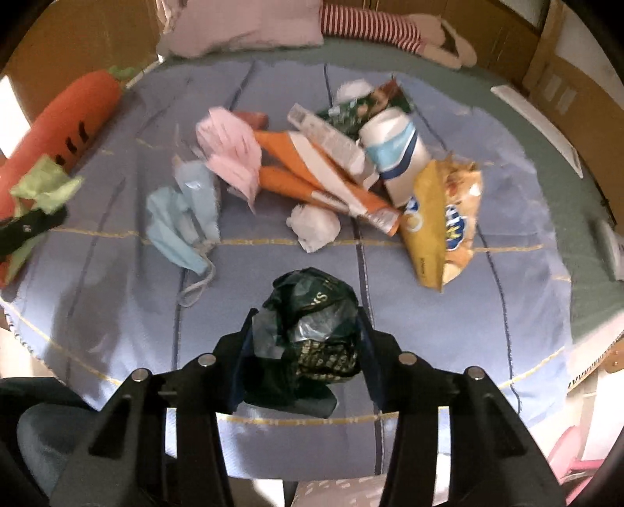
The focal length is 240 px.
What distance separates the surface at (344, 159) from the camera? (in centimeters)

about 19.7 centimeters

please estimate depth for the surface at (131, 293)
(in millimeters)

about 186 millimeters

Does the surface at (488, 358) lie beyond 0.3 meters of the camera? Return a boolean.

false

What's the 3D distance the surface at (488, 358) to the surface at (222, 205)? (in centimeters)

about 31.7 centimeters

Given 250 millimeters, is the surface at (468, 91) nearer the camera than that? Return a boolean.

false

